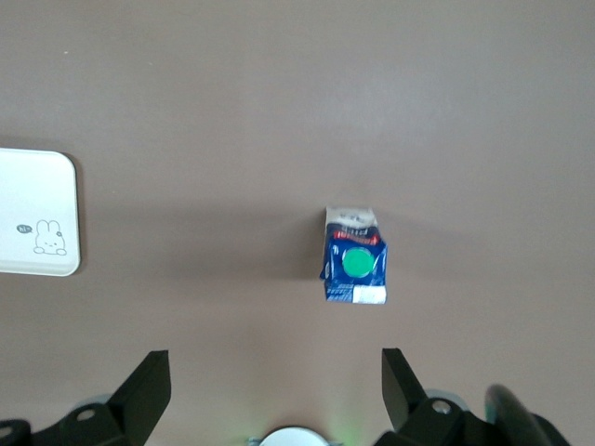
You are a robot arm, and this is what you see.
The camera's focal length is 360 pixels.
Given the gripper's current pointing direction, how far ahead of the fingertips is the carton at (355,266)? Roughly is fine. Around 25 cm to go.
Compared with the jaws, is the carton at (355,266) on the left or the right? For the carton at (355,266), it's right.
